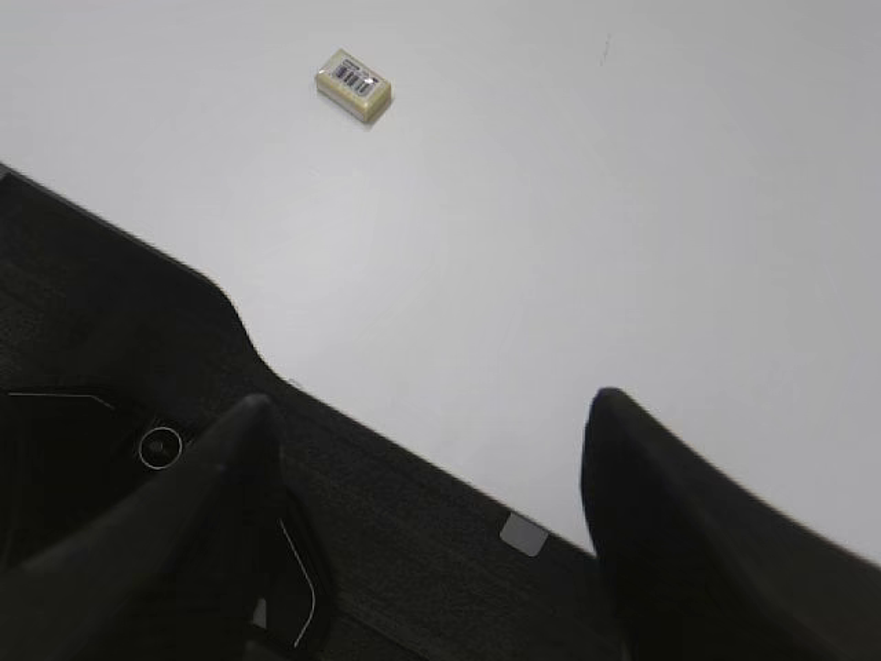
> As viewed from the wrist camera, by how much is the yellow eraser above or below the gripper's line (centimetres)? Reply in plain English.
3.7 centimetres up.
> how much left or right till im lined up with the yellow eraser
(in centimetres) Reply in plain English.
Estimate: 4.0 centimetres left.
> How deep is the yellow eraser relative to the fingertips, in the gripper's pointing direction (centimetres)? Reply in plain English.
24.4 centimetres or so.
